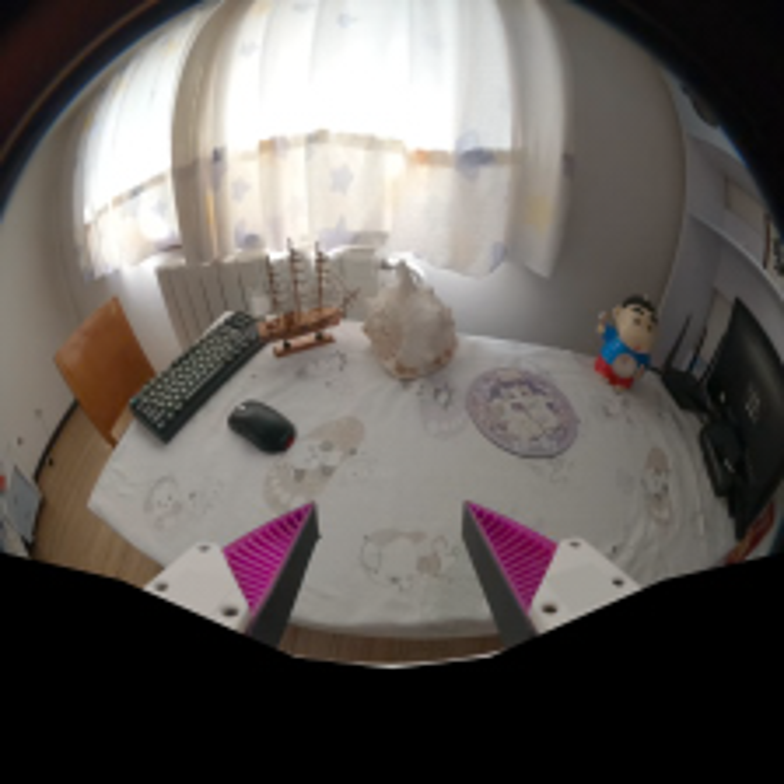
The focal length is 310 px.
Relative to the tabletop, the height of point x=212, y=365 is 3.6cm.
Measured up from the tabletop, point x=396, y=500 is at 0.0cm.
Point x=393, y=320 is 9.1cm above the tabletop.
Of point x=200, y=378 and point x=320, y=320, point x=320, y=320 is higher.
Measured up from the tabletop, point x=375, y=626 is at 0.0cm.
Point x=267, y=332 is 6.8cm above the tabletop.
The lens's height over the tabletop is 38.4cm.
